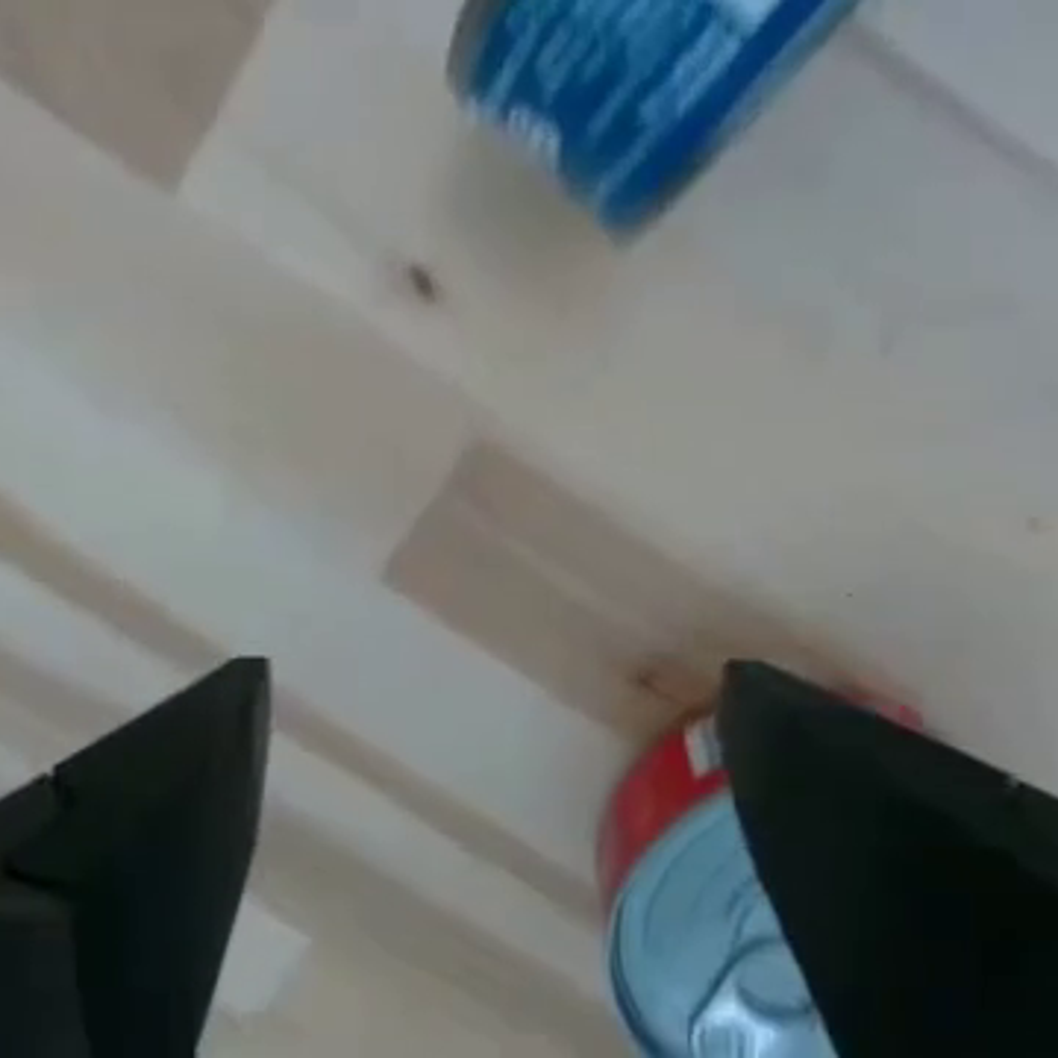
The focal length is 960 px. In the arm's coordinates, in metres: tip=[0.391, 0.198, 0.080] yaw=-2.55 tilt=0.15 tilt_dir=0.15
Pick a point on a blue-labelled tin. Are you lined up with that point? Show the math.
Blue-labelled tin: at (624, 83)
Where the gripper would land: (517, 497)
Gap right in the picture ≈ 0.011 m
Gap up in the picture ≈ 0.066 m
Picture right, in the arm's axes = (cos(yaw), sin(yaw)) = (cos(-2.55), sin(-2.55)) = (-0.830, -0.558)
Picture up, in the arm's axes = (-sin(yaw), cos(yaw)) = (0.558, -0.830)
Move = gap right × picture right + gap up × picture up = 0.011 × (-0.830, -0.558) + 0.066 × (0.558, -0.830) = (0.028, -0.061) m
Goal = tip + move = (0.391, 0.198) + (0.028, -0.061) = (0.419, 0.137) m
Distance to move = √(0.028² + (-0.061)²) = 0.067 m
Lined up (within 0.02 m)? 0.067 ≥ 0.02, so no
